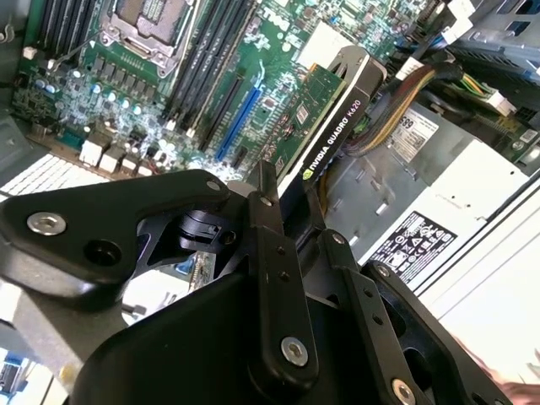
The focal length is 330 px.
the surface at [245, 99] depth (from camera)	34.4 centimetres
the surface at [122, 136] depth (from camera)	35.7 centimetres
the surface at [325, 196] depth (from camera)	37.4 centimetres
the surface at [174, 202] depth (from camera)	8.9 centimetres
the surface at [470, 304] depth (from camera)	56.1 centimetres
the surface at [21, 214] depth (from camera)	6.3 centimetres
